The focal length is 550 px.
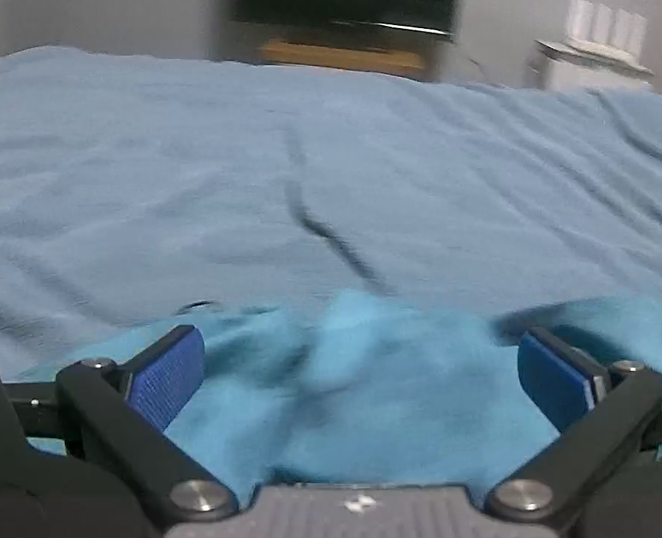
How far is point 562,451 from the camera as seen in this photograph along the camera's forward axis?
0.238 ft

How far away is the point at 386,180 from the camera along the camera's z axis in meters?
0.635

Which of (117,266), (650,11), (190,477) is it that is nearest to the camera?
(190,477)

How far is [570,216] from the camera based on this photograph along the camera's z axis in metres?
0.608

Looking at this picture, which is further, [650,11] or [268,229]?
[650,11]

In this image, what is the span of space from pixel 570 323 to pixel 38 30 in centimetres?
243.6

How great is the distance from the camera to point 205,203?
54.8cm

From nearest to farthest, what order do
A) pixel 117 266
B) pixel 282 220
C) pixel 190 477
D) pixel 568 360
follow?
pixel 190 477 → pixel 568 360 → pixel 117 266 → pixel 282 220

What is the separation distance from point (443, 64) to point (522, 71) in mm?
316

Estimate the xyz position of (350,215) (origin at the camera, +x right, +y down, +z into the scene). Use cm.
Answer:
(2.0, -5.3, 55.1)

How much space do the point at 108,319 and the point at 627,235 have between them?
55.3 cm

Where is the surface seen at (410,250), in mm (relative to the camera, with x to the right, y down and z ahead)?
(74, -17, 506)

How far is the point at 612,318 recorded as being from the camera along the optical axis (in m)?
0.323

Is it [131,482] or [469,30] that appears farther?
[469,30]

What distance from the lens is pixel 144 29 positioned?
198.3 centimetres

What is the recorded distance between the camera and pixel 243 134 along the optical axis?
71.9 centimetres

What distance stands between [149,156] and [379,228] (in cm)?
29.6

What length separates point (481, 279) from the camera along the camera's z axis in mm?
479

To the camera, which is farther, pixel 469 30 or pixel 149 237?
pixel 469 30

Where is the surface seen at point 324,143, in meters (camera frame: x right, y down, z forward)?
(-0.009, -0.164, 0.714)

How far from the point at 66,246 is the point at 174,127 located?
32.8 centimetres

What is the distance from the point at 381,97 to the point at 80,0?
1720 mm

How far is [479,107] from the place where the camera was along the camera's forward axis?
0.933 meters
